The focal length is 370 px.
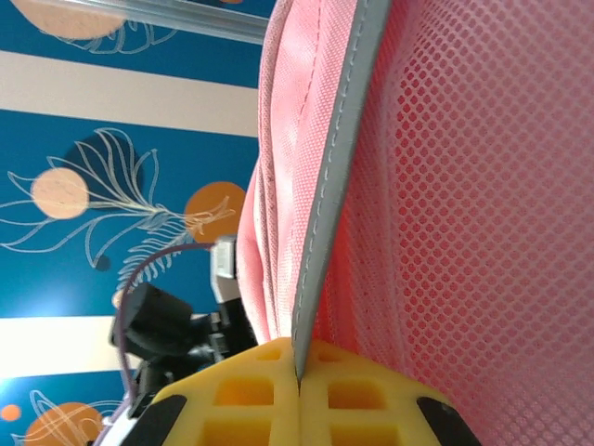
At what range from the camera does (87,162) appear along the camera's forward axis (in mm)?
742

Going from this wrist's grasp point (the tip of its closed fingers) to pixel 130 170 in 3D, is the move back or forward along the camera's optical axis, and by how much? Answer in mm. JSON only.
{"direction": "forward", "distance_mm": 673}

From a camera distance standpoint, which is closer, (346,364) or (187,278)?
(346,364)

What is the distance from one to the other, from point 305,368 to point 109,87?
82.7 cm

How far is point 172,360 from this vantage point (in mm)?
399

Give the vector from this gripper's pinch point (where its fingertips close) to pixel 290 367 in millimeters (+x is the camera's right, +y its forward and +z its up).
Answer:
(-2, -20, 4)

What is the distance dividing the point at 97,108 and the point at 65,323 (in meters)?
0.454

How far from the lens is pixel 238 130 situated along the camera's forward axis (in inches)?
32.37

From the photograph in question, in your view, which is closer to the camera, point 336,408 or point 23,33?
point 336,408

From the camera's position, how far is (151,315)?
14.10 inches

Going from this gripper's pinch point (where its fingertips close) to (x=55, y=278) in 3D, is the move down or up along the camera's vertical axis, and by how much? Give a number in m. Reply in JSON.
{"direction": "down", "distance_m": 0.080}

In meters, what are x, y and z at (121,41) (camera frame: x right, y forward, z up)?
(-0.355, 0.736, 0.370)

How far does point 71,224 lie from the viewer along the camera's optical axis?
2.445 ft

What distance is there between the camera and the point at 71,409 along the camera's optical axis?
2.558 feet

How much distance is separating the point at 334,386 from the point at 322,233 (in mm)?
30

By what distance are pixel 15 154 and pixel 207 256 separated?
424mm

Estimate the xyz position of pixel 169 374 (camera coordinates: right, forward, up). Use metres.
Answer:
(-0.137, 0.395, -0.166)

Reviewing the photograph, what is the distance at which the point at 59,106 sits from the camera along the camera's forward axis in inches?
28.28

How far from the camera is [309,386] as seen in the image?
67mm

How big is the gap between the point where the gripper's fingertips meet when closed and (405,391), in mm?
35

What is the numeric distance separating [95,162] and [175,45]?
29.8cm

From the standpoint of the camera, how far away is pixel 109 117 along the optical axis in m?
0.745

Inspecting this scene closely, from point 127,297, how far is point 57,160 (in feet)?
1.627

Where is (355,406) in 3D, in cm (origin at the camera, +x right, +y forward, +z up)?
(1.2, 7.2, -3.6)

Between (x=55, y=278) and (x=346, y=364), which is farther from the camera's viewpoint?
(x=55, y=278)
